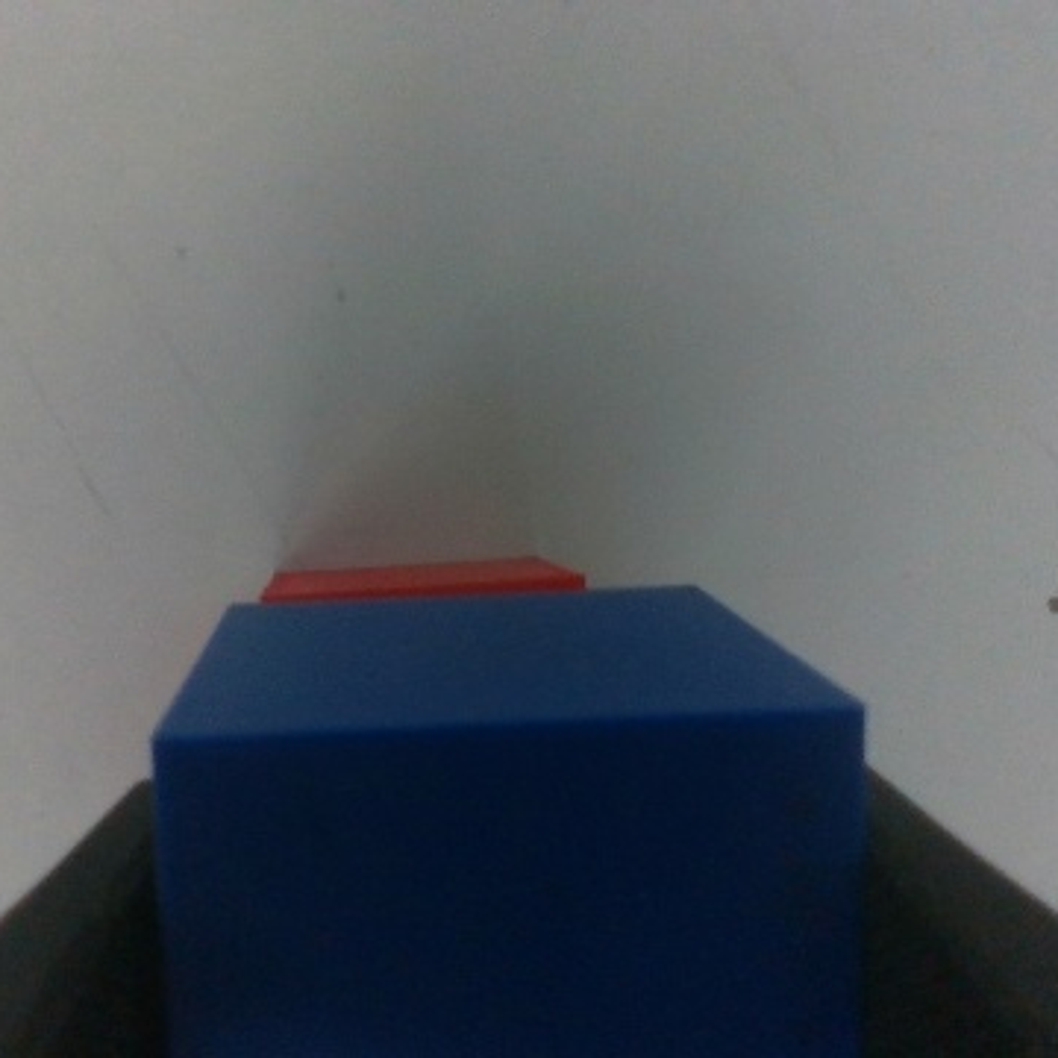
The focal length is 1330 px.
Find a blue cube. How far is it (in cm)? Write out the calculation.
Pixel: (509, 794)
Opposite edges: (160, 822), (862, 822)
Size in pixels = 862 − 160 = 702 px
Actual size ≈ 5.2 cm
Distance = focal length × actual size / size in pixels = 1330 × 5.2 / 702 = 9.9 cm
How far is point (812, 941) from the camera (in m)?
0.104
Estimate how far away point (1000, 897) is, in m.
0.090
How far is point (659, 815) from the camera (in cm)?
10.1
